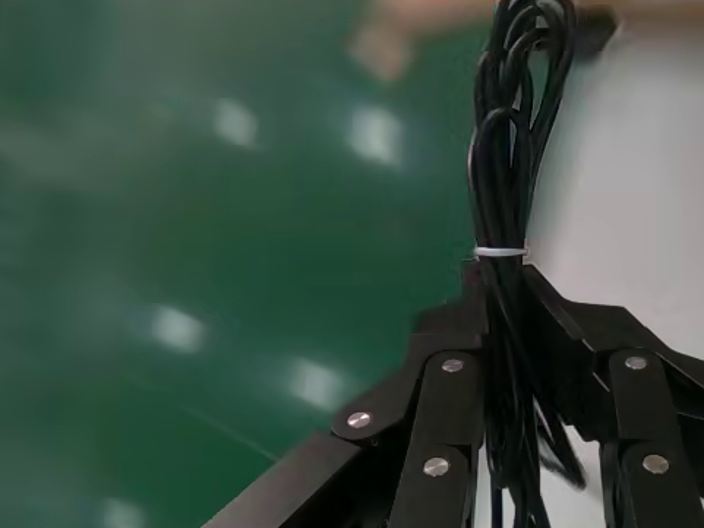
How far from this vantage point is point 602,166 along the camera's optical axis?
0.397 metres

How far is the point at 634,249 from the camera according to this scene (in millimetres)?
371

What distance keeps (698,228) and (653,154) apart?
58 mm

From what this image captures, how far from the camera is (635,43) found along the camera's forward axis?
396 millimetres

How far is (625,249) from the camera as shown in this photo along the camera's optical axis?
14.74 inches

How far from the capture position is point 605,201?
39.1 cm

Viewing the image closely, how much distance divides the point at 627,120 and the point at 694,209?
7.8 centimetres

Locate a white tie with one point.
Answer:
(499,253)

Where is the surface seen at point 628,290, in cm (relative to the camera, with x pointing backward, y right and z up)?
(-36.8, 16.9, -1.6)

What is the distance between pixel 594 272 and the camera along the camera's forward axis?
38.7 cm

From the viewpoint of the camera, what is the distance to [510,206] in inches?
6.02

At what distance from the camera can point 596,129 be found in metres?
0.404

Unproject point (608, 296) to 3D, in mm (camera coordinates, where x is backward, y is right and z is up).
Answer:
(-378, 159, -20)
